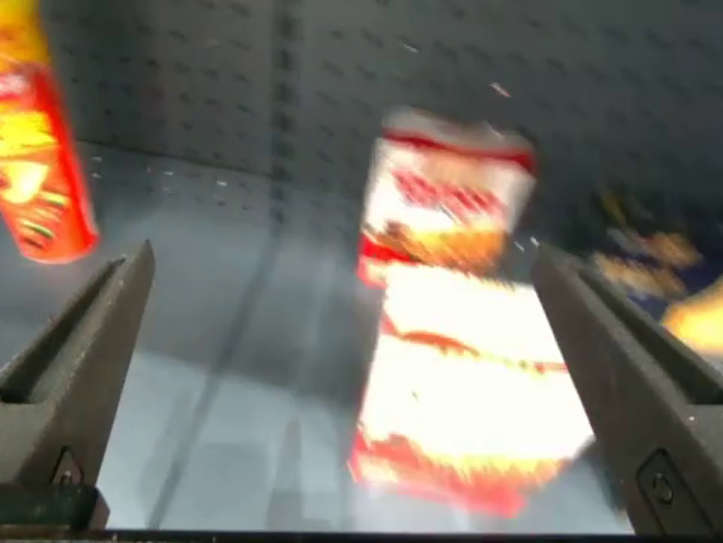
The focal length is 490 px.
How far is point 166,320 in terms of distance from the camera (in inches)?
15.05

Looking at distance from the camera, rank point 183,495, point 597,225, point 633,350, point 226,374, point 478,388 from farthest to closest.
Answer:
point 597,225 → point 226,374 → point 183,495 → point 478,388 → point 633,350

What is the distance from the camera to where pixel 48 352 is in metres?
0.078

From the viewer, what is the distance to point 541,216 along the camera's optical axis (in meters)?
0.441

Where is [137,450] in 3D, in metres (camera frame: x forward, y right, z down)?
(0.304, -0.145, 0.116)

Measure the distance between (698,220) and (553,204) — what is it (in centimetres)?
10.8

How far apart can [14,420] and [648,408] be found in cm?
9.8

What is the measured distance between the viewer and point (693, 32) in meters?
0.335

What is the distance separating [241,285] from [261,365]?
0.085 m

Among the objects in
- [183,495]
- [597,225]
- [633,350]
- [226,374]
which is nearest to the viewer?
[633,350]

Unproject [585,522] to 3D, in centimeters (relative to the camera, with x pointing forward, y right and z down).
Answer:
(32.4, 14.1, 16.0)

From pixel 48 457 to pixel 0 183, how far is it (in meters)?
0.371

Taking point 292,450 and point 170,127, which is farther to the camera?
point 170,127

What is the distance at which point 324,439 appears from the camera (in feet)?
1.090

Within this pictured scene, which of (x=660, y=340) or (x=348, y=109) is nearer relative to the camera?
(x=660, y=340)

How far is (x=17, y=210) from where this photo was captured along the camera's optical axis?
0.361 metres

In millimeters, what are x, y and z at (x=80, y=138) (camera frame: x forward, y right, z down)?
(439, -266, -127)

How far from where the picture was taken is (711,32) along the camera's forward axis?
0.334 meters

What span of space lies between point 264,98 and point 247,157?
0.188 feet

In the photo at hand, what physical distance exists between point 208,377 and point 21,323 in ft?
0.521

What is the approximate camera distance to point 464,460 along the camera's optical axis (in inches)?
11.66

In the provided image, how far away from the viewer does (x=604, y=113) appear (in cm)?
37.6

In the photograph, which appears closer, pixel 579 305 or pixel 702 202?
pixel 579 305
